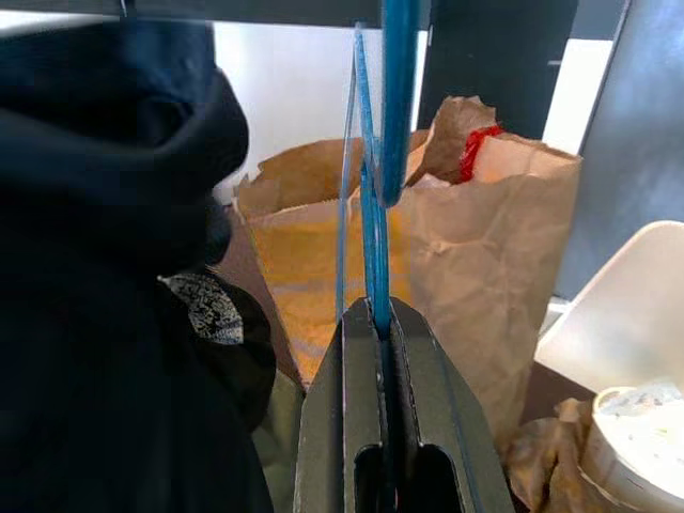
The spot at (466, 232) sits 22.0 cm from the camera.
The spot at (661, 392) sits 29.5 cm from the camera.
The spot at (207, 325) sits 34.6 cm from the camera.
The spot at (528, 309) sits 25.9 cm from the camera.
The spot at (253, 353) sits 34.7 cm from the camera.
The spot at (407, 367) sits 7.7 cm from the camera.
